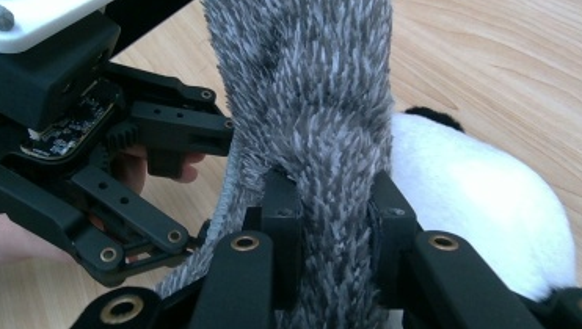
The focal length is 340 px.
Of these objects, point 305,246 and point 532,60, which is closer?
point 305,246

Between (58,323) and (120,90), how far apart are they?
0.663 feet

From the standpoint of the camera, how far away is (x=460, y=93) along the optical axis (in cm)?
24.9

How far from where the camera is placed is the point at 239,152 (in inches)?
5.37

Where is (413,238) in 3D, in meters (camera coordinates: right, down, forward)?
(0.027, 0.017, 0.075)

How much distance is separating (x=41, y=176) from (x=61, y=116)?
0.080 feet

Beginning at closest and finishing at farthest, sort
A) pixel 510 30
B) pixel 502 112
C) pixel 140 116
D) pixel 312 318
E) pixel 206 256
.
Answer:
1. pixel 312 318
2. pixel 206 256
3. pixel 140 116
4. pixel 502 112
5. pixel 510 30

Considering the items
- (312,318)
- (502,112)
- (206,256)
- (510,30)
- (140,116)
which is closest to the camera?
(312,318)

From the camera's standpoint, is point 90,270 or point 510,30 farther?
point 510,30

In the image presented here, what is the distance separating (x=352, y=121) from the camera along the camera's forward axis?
9.1cm

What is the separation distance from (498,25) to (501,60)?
36mm

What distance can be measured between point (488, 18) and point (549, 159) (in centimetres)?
13.2

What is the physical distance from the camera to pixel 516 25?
10.35 inches

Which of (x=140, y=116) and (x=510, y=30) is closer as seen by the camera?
(x=140, y=116)

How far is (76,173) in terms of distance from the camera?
0.130 metres

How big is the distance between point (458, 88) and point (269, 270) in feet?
0.787

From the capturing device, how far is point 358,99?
9.2cm

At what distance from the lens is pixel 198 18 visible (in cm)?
37.4

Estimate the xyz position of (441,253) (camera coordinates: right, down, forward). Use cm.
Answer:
(3.0, 1.8, 6.8)

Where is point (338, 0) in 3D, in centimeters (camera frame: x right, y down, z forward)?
(1.3, -4.3, 9.0)

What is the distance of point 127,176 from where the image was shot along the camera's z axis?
0.178 meters

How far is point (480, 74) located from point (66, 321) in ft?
1.166

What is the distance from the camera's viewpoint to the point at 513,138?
0.223 metres
